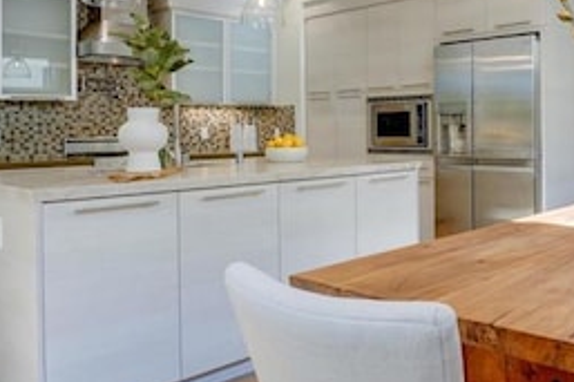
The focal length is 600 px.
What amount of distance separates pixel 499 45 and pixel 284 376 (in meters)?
3.63

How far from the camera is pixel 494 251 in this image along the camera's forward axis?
59.7 inches

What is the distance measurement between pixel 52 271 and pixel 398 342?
1868 millimetres

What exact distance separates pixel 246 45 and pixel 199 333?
12.7ft

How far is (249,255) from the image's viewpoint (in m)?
2.81

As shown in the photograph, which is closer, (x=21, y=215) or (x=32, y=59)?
(x=21, y=215)

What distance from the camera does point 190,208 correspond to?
2.63m

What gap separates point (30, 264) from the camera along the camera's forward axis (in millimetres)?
2367

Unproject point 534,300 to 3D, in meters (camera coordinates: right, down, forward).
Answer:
(0.47, 0.21, 1.08)

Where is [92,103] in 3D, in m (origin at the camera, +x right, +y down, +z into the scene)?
(-1.54, -0.77, 5.60)

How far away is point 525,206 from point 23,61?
3.86 m

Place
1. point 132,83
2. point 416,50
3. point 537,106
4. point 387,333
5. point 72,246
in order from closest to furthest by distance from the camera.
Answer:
point 387,333
point 72,246
point 537,106
point 416,50
point 132,83

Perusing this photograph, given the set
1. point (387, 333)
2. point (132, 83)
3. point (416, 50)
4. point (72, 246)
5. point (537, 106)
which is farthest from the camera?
point (132, 83)

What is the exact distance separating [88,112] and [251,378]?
3370mm

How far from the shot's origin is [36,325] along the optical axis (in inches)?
93.5

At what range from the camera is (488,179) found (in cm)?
412

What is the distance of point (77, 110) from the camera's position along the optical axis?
5.54 metres

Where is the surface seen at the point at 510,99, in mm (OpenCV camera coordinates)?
(1559, -631, 3900)

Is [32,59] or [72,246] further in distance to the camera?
[32,59]

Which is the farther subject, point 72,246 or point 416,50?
point 416,50

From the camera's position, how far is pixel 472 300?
1.11m

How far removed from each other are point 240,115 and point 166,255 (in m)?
3.90

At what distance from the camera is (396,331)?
0.70m
